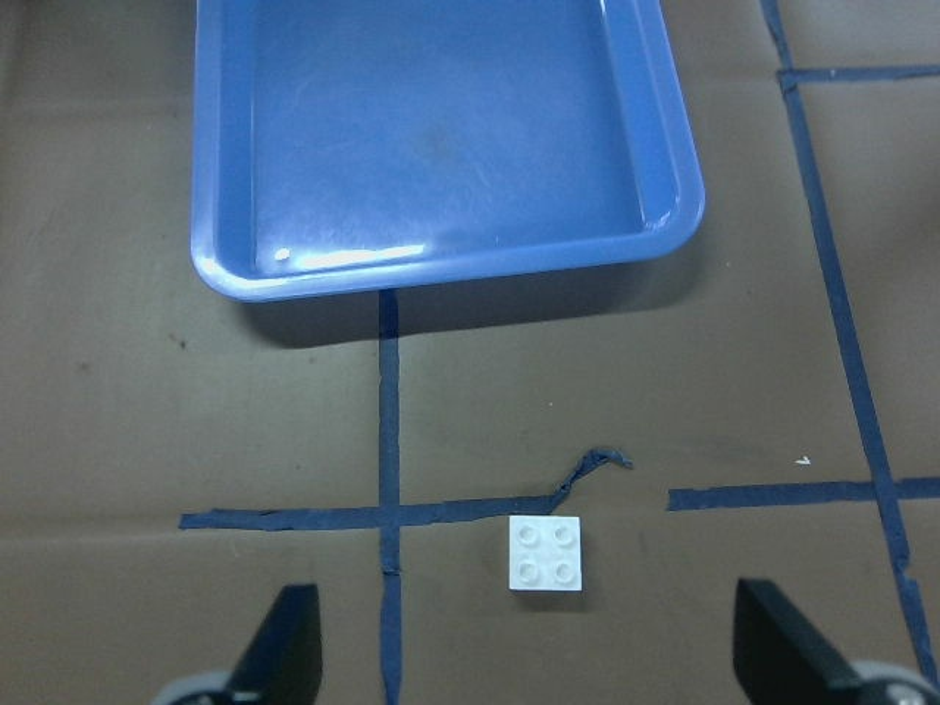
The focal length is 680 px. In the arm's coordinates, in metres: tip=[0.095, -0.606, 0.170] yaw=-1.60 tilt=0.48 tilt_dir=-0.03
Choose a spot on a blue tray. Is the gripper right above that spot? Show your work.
Blue tray: pixel (387, 143)
Going straight down, the gripper lands at: (503, 607)
Error right in the image ≈ -0.060 m
Error up in the image ≈ 0.255 m
Image right, in the arm's axes = (cos(yaw), sin(yaw)) = (cos(-1.60), sin(-1.60)) = (-0.029, -1.000)
Image up, in the arm's axes = (-sin(yaw), cos(yaw)) = (1.000, -0.029)
Move = error right × image right + error up × image up = -0.060 × (-0.029, -1.000) + 0.255 × (1.000, -0.029) = (0.257, 0.053) m
Goal = tip + move = (0.095, -0.606) + (0.257, 0.053) = (0.352, -0.553) m
Length of the move = √(0.257² + 0.053²) = 0.262 m
Lined up (within 0.02 m)? 0.262 ≥ 0.02, so no
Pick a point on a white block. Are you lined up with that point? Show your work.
White block: pixel (544, 542)
Going straight down, the gripper lands at: (503, 607)
Error right in the image ≈ 0.018 m
Error up in the image ≈ 0.027 m
Image right, in the arm's axes = (cos(yaw), sin(yaw)) = (cos(-1.60), sin(-1.60)) = (-0.029, -1.000)
Image up, in the arm's axes = (-sin(yaw), cos(yaw)) = (1.000, -0.029)
Move = error right × image right + error up × image up = 0.018 × (-0.029, -1.000) + 0.027 × (1.000, -0.029) = (0.026, -0.019) m
Goal = tip + move = (0.095, -0.606) + (0.026, -0.019) = (0.121, -0.625) m
Length of the move = √(0.026² + (-0.019)²) = 0.032 m
Lined up (within 0.02 m)? 0.032 ≥ 0.02, so no
